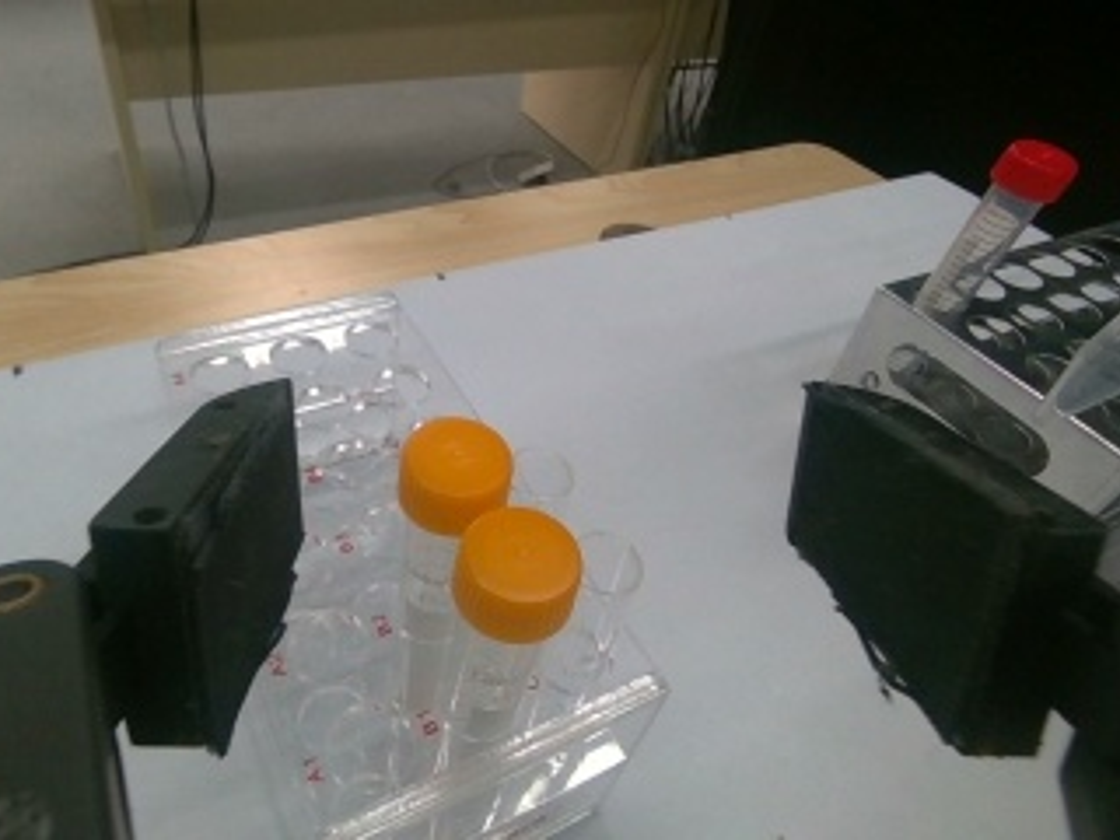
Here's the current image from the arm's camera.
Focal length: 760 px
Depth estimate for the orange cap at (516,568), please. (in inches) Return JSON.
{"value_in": 5}
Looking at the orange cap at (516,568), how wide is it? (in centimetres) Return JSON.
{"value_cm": 2}
